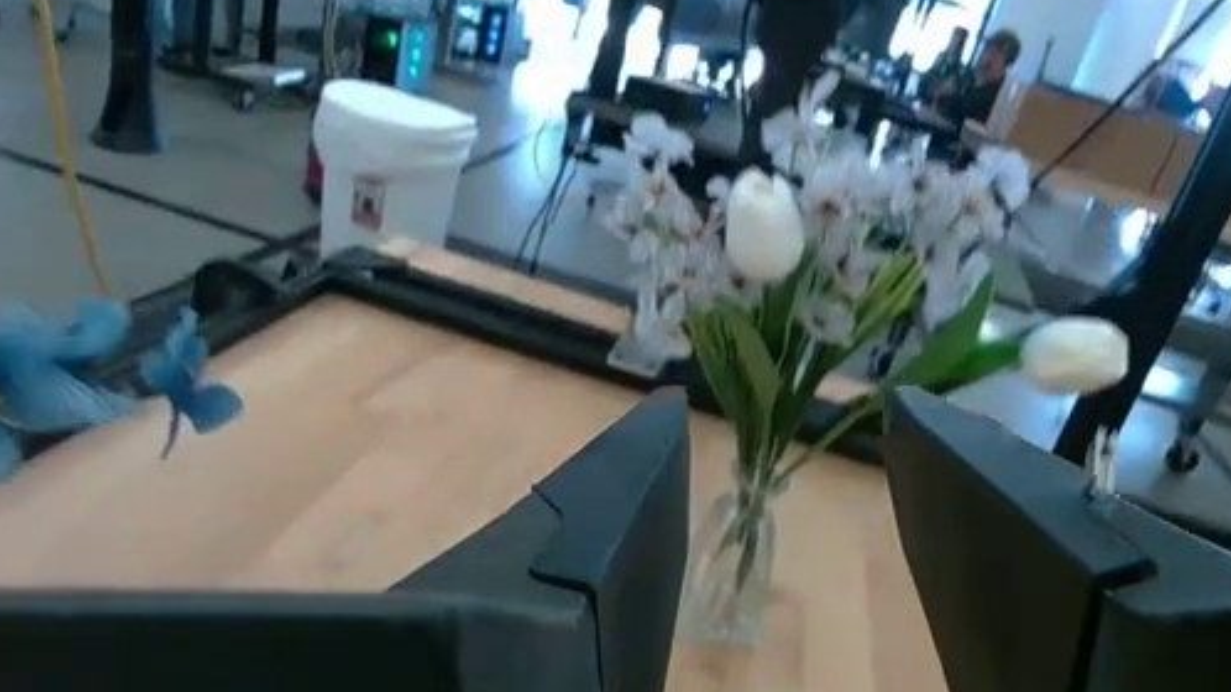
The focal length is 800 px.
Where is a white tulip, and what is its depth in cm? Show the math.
Location: (762, 203)
Endpoints: (763, 174), (763, 280)
Size in the image = 280 − 174 = 106 px
Physical size ≈ 4.6 cm
Distance = focal length × physical size ÷ size in the image = 800 × 4.6 ÷ 106 = 34.7 cm
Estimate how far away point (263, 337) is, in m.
0.68
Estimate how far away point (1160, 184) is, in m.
2.11
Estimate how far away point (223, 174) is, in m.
3.17
